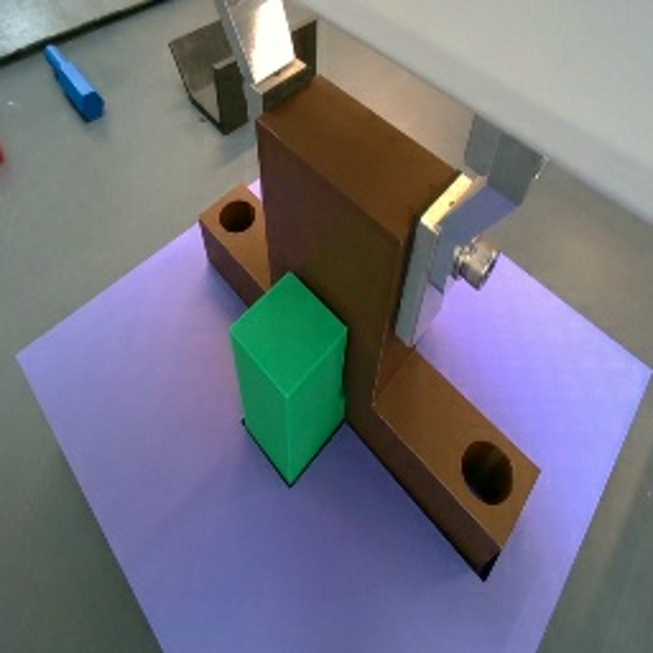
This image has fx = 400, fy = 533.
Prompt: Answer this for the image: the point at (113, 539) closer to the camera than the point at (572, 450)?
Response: Yes

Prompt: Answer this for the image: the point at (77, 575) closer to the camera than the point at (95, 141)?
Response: Yes

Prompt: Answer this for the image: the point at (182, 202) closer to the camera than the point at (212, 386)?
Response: No

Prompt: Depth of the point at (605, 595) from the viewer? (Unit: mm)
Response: ~205mm

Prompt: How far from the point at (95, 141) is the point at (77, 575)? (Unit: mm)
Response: ~292mm

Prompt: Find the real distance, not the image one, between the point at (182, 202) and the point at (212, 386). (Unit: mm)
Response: ~184mm

